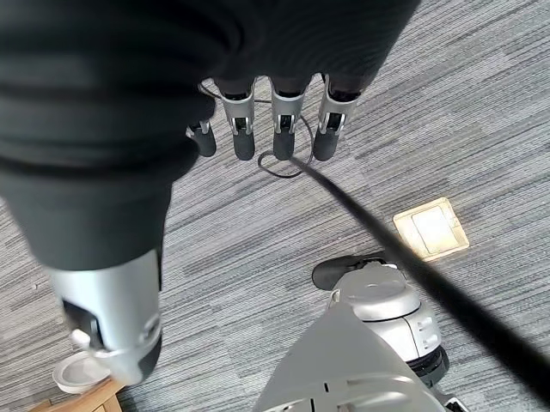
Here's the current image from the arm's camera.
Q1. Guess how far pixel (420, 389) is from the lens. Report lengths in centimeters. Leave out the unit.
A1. 14.1

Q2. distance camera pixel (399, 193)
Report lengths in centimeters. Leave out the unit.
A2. 54.8

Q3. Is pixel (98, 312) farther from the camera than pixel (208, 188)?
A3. No.

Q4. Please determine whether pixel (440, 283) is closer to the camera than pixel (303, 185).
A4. Yes.

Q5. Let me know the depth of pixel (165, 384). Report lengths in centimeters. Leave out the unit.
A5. 71.4

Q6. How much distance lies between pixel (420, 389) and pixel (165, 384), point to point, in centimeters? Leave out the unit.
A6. 75.0

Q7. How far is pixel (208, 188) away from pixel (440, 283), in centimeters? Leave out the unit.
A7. 59.1

